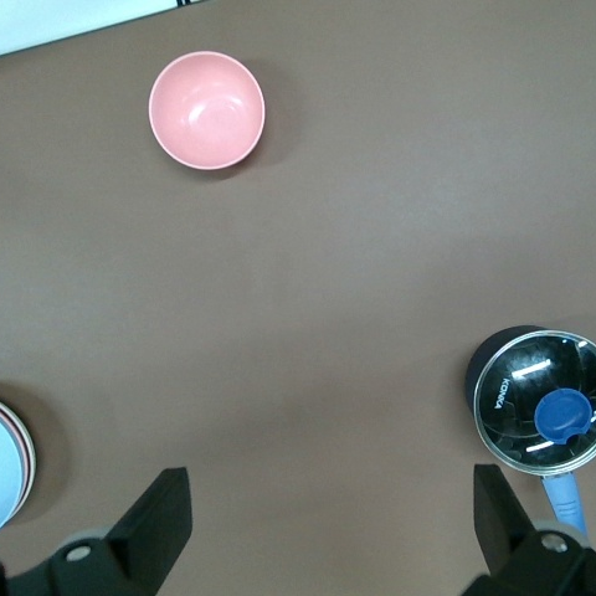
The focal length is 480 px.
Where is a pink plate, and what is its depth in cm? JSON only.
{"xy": [205, 99], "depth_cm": 59.1}
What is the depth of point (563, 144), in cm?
61.1
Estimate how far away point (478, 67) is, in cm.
60.3
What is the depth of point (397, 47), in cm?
60.1
